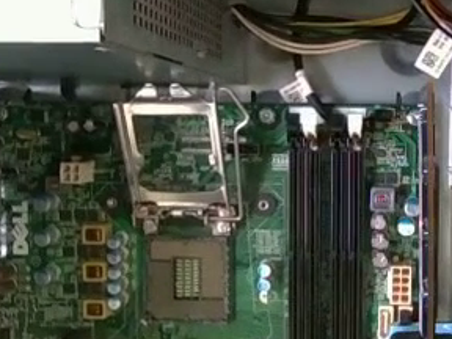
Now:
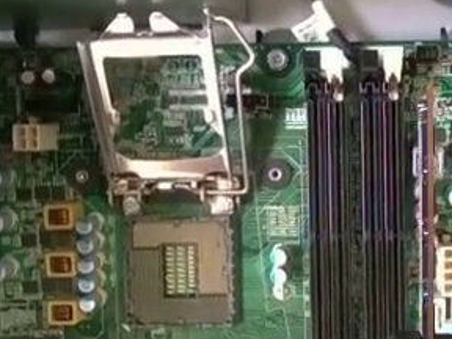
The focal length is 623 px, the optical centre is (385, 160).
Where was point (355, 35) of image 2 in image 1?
[329, 97]
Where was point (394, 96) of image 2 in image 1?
[357, 148]
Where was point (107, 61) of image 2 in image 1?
[135, 117]
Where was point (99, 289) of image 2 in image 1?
[123, 291]
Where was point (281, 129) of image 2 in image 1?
[269, 170]
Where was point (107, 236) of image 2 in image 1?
[130, 250]
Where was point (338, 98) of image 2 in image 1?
[313, 148]
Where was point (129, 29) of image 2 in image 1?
[153, 94]
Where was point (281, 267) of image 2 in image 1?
[266, 278]
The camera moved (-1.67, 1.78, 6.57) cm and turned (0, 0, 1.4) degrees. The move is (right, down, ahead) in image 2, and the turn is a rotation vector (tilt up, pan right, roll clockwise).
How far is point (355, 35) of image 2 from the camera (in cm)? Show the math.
In image 1: (329, 97)
Lens distortion: small
With the camera's turn undone = (329, 97) rotated by (0, 0, -1.4) degrees = (327, 98)
Disparity in y = 98 - 35 = 63 px
Pixels from centre = 98 - 160 = -62 px
Depth = (focal length * move down - pixels from centre * move ahead) / disparity = (623 * 1.78 - (-62) * 6.57) / 63 = (1108.94 - (-407.34)) / 63 = 1516.28 / 63 = 24.1 cm
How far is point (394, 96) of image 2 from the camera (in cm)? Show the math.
In image 1: (357, 148)
Lens distortion: small
With the camera's turn undone = (357, 148) rotated by (0, 0, -1.4) degrees = (357, 149)
Disparity in y = 149 - 96 = 53 px
Pixels from centre = 149 - 160 = -11 px
Depth = (focal length * move down - pixels from centre * move ahead) / disparity = (623 * 1.78 - (-11) * 6.57) / 53 = (1108.94 - (-72.27)) / 53 = 1181.21 / 53 = 22.3 cm
